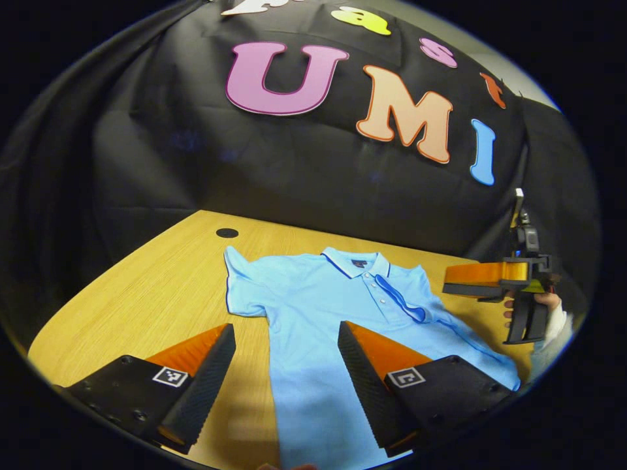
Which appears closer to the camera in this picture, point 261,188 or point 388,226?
point 261,188

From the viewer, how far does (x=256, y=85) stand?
411mm

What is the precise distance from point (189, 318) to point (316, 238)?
1.330 feet

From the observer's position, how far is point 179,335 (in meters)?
0.17

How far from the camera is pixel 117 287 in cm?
18.5

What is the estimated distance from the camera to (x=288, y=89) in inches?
16.83

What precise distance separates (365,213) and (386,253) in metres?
0.14

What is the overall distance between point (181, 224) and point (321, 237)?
370 millimetres

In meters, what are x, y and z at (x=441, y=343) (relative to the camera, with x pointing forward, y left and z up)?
(0.234, -0.202, -0.182)

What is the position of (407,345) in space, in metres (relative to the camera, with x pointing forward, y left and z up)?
(0.230, -0.135, -0.170)

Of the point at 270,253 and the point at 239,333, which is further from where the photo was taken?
the point at 270,253

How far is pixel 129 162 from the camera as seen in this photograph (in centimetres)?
40.0

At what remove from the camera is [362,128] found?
48.7 cm

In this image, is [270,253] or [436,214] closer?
[270,253]

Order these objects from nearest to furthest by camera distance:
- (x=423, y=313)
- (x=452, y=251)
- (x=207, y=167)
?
1. (x=423, y=313)
2. (x=207, y=167)
3. (x=452, y=251)

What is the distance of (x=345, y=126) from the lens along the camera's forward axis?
0.48 meters

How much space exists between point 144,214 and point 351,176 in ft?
2.04

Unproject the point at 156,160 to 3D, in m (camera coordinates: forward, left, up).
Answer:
(0.442, 0.445, 0.252)

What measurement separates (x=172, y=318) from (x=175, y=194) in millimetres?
469

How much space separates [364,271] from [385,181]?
0.30 meters

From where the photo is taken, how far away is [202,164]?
49.6 cm

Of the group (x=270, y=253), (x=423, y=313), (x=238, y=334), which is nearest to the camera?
(x=238, y=334)

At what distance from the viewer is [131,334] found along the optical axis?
13.5 centimetres
